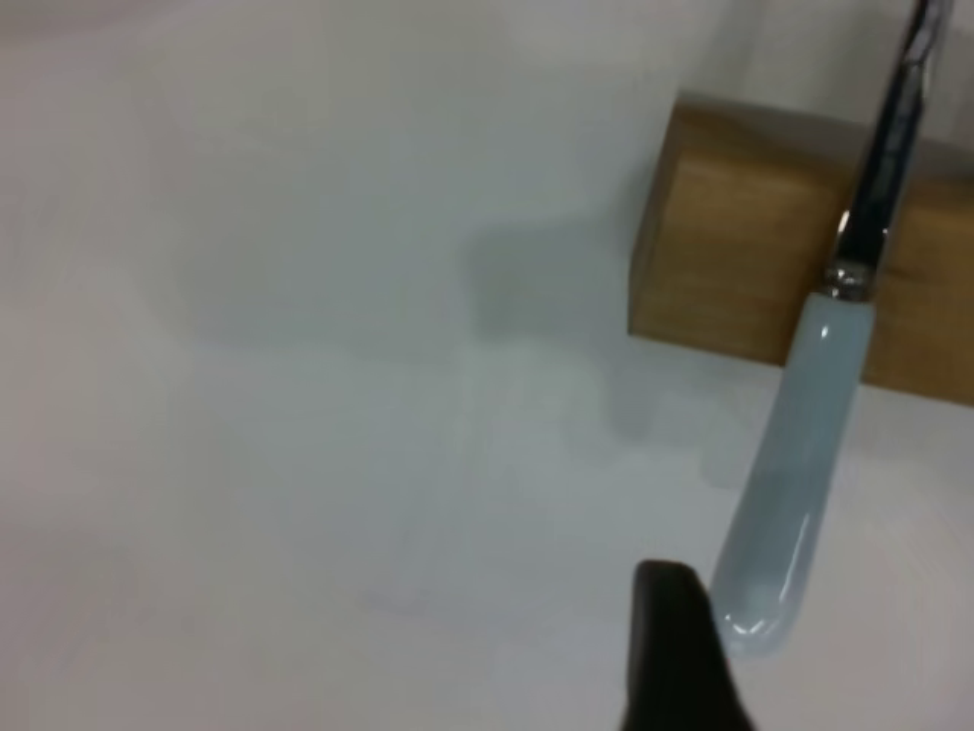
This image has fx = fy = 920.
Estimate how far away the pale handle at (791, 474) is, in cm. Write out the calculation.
Real size ≈ 5.8 cm
Opposite edges: (737, 655), (843, 302)
Apparent size = √((843 - 737)² + (655 - 302)²) = 369 px
Distance from the camera = focal length · real size / apparent size = 920 · 5.8 / 369 = 14.5 cm
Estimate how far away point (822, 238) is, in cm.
13.6
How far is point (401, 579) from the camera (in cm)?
21.8
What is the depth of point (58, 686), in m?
0.255
